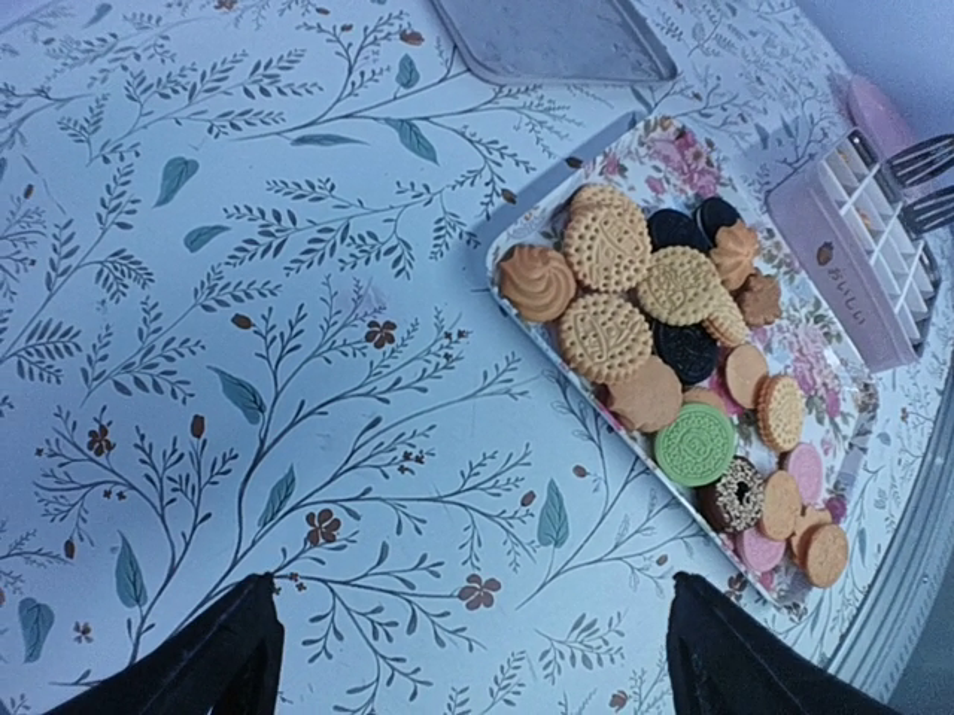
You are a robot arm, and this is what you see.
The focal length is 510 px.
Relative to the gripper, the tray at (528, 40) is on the right.
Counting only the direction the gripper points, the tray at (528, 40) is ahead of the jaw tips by 31.5 centimetres.
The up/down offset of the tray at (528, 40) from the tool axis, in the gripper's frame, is 15.0 centimetres up.
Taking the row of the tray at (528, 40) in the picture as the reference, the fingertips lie below it.
